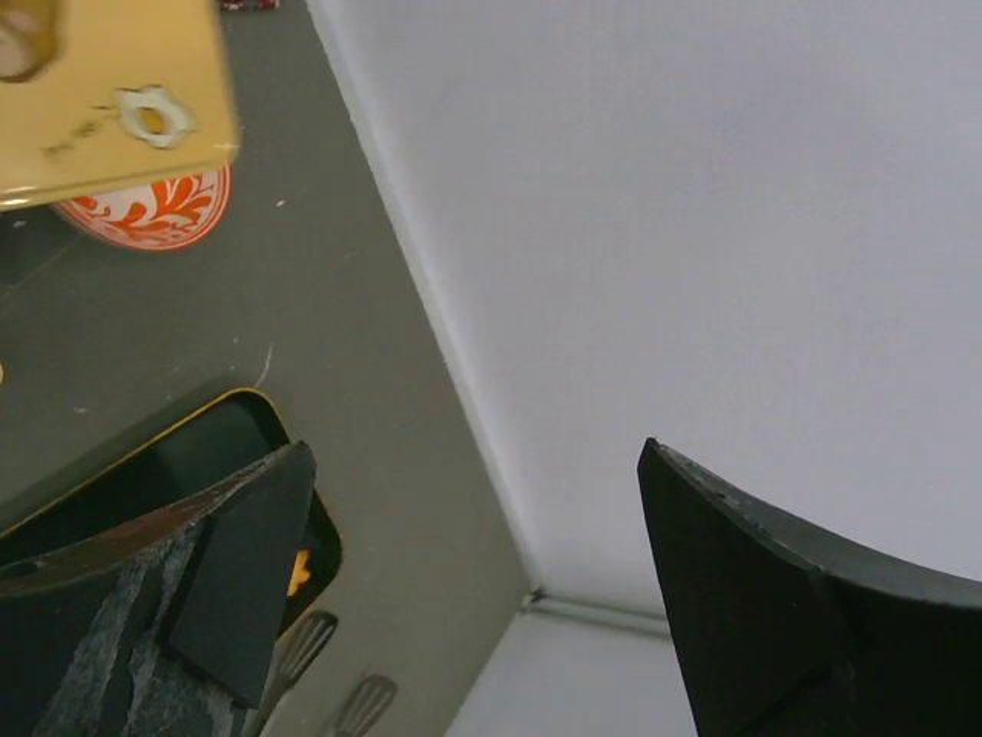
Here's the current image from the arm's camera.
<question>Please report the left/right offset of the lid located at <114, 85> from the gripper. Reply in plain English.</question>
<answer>With respect to the gripper tips, the lateral displacement of the lid located at <114, 85> is 12 centimeters to the left.</answer>
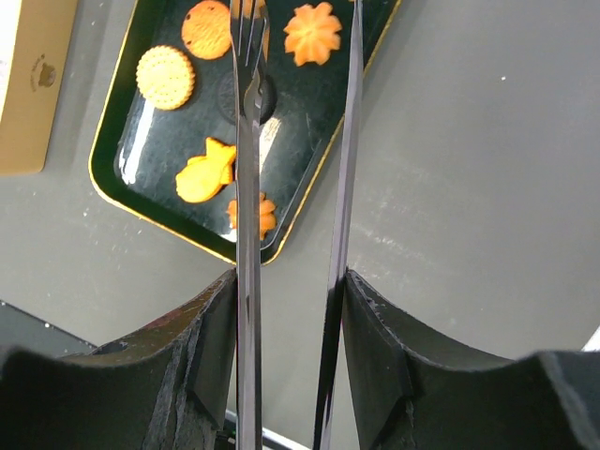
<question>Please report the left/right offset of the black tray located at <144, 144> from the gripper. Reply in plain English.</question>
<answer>With respect to the gripper tips, the lateral displacement of the black tray located at <144, 144> is 13 centimeters to the left.</answer>
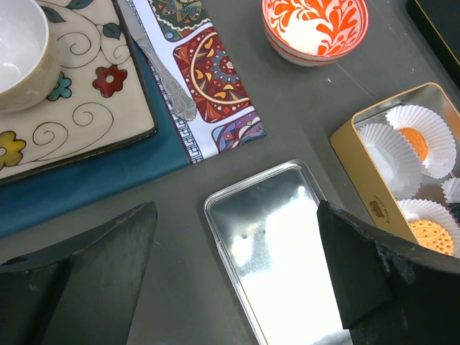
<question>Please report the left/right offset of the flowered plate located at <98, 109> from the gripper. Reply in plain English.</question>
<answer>With respect to the gripper tips, the lateral displacement of the flowered plate located at <98, 109> is 14 centimeters to the left.</answer>
